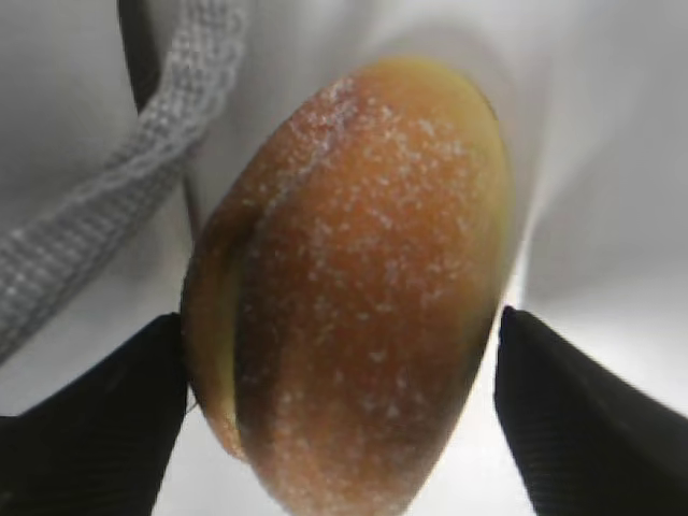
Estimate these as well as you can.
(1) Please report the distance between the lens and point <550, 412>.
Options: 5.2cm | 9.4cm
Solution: 9.4cm
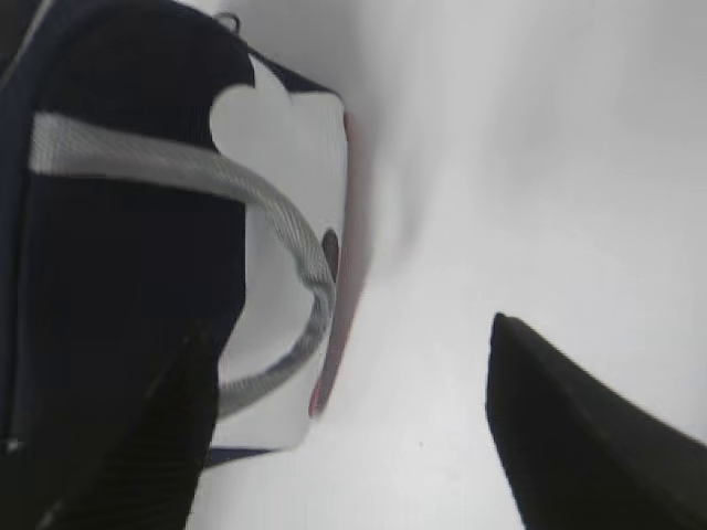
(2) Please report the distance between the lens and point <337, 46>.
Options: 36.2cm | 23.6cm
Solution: 36.2cm
